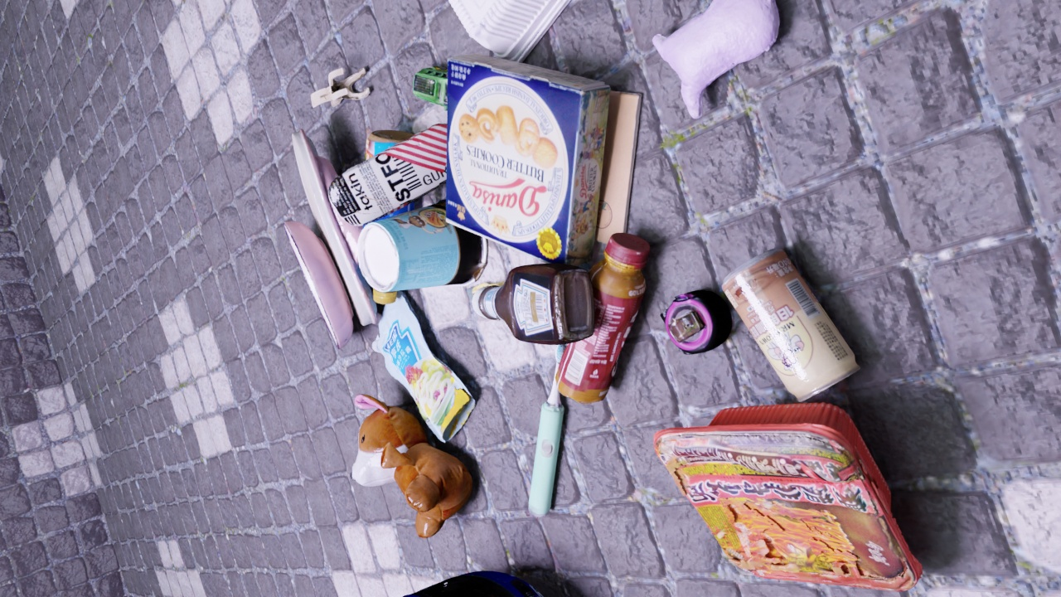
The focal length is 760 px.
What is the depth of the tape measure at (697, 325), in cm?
68.8
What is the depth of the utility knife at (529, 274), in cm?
85.1
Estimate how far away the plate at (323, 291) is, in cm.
106.4
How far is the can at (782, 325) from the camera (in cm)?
61.7
